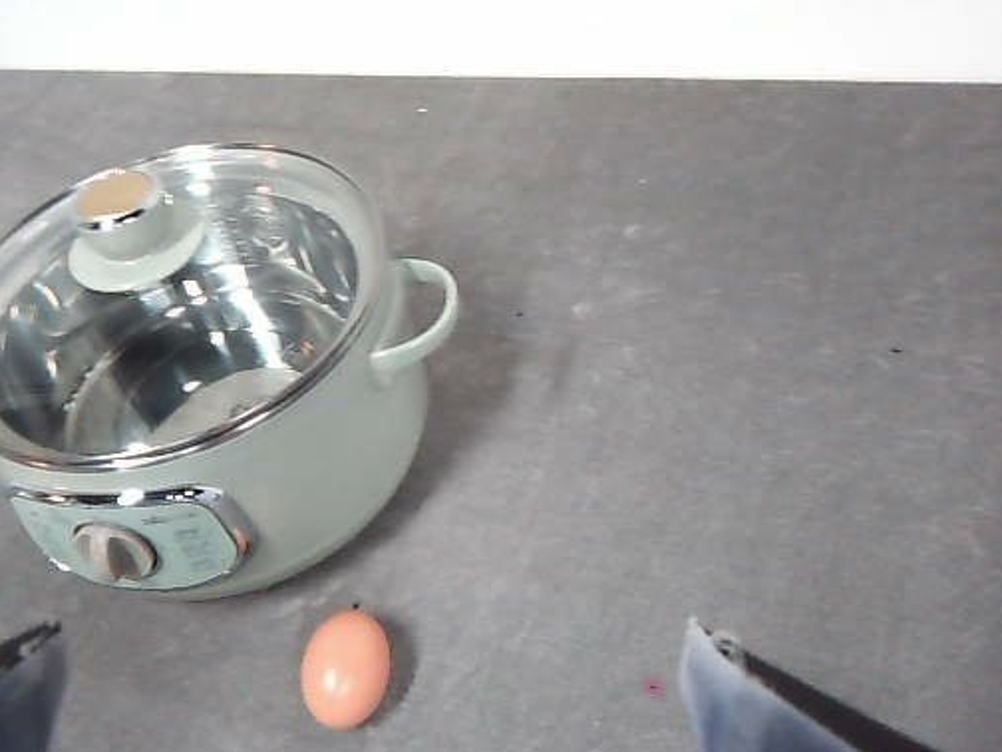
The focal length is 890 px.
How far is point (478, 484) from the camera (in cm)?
51.2
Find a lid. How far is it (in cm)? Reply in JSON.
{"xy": [187, 287], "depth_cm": 51.3}
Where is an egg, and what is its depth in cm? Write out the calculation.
Position in the image: (346, 661)
Edges: (345, 611), (345, 727)
Span in pixels = 727 - 611 = 116 px
Physical span ≈ 5.5 cm
Depth = focal length * physical span / span in pixels = 890 * 5.5 / 116 = 42.2 cm
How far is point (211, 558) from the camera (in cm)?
42.6
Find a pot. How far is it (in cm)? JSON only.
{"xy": [177, 363], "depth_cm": 54.5}
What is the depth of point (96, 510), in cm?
40.4
